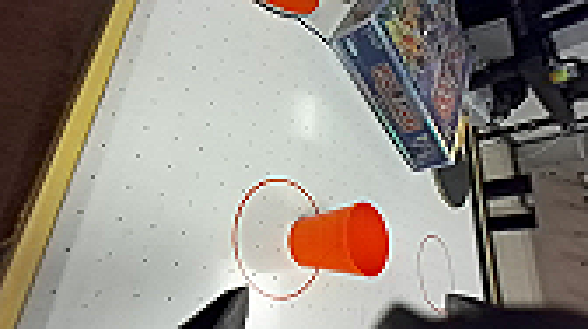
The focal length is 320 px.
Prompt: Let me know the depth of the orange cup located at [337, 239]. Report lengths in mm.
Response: Roughly 283mm.

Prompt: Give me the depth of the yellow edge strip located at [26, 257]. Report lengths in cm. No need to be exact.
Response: Roughly 18cm.

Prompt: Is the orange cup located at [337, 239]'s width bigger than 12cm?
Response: No.

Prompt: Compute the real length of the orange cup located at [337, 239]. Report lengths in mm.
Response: Roughly 101mm.

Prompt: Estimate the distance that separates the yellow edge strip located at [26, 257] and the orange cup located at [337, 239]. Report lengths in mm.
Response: Roughly 218mm.

